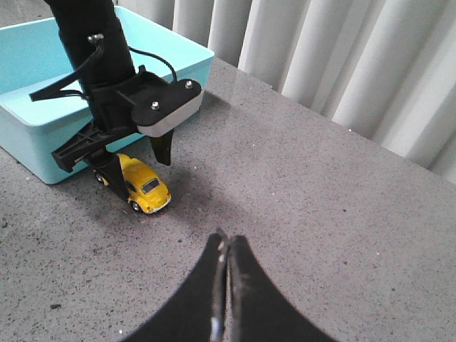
Quick check: width of the yellow beetle? Answer: 0.040 m
Work out how far the blue box is from the camera's viewpoint. Answer: 0.367 m
what length is the yellow beetle Answer: 0.067 m
